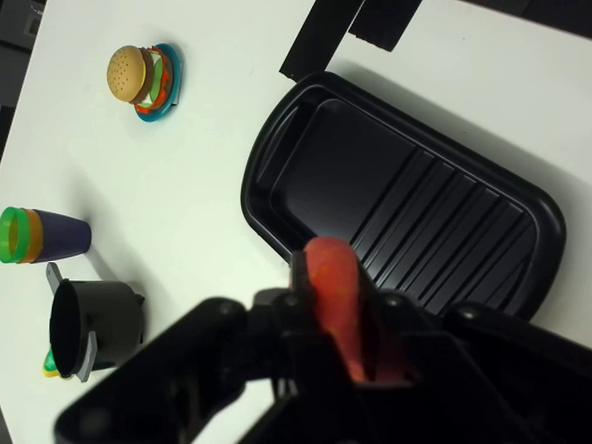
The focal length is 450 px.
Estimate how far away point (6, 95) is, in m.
2.302
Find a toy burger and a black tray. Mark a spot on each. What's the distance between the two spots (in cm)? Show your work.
Toy burger: at (144, 68), depth: about 54.4 cm
Black tray: at (358, 177), depth: about 39.0 cm
Offset across the image: about 26.1 cm
Depth offset = 54.4 - 39.0 = 15.4 cm
Total distance = sqrt(offset across the image^2 + depth offset^2) = sqrt(26.1^2 + 15.4^2) = 30.3 cm
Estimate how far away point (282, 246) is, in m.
0.410
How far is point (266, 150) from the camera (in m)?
0.433
